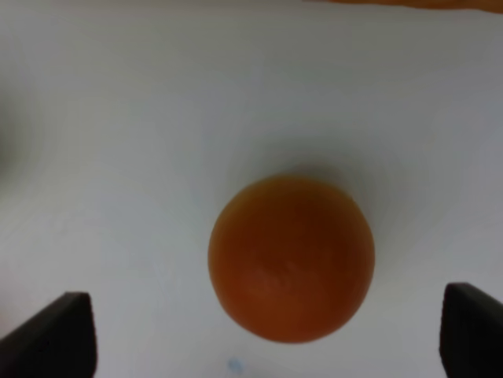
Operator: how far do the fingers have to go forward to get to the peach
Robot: The fingertips would draw even with the peach after a forward move of 5.6 cm.
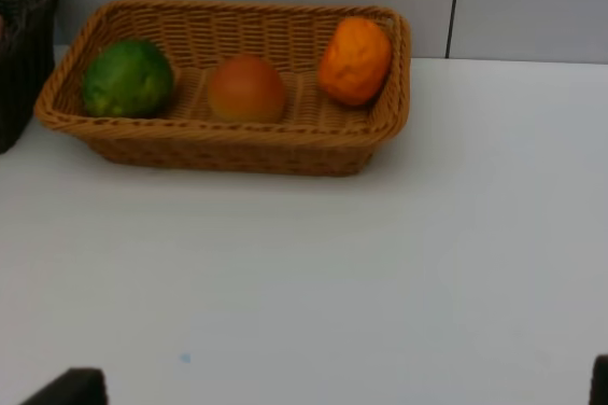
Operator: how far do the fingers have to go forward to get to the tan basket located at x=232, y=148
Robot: The fingertips would draw even with the tan basket after a forward move of 40.8 cm.
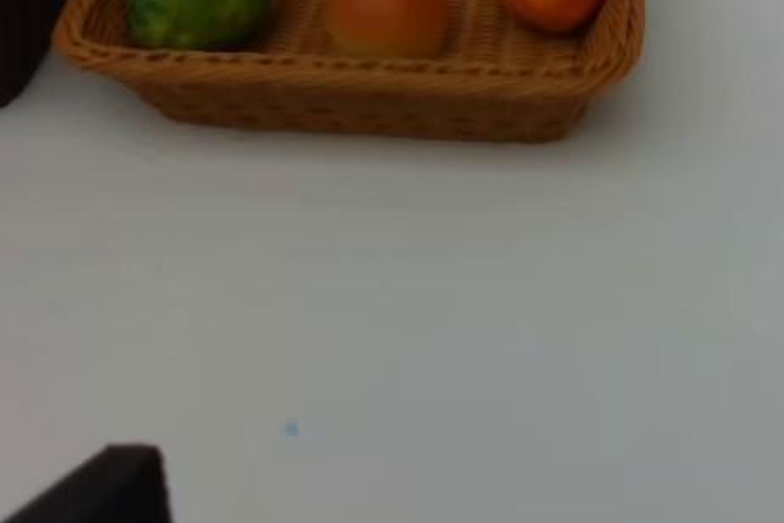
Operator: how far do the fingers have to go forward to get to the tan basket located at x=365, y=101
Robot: The fingertips would draw even with the tan basket after a forward move of 41.1 cm.
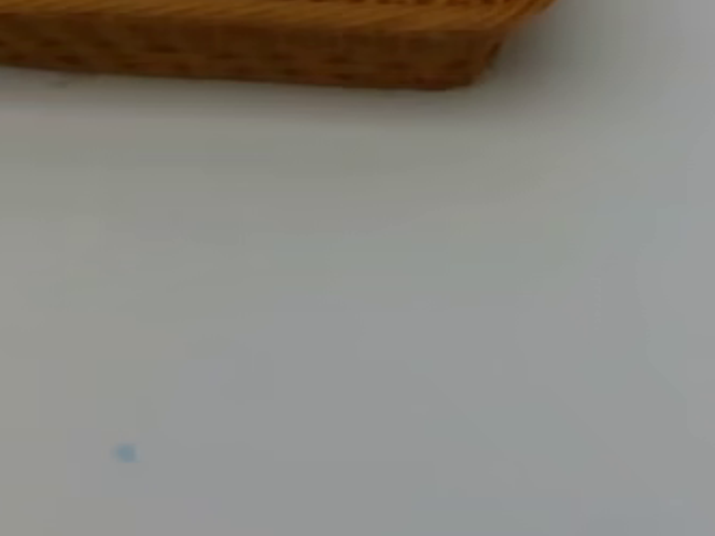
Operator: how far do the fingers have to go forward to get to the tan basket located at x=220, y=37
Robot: The fingertips would draw even with the tan basket after a forward move of 41.2 cm.
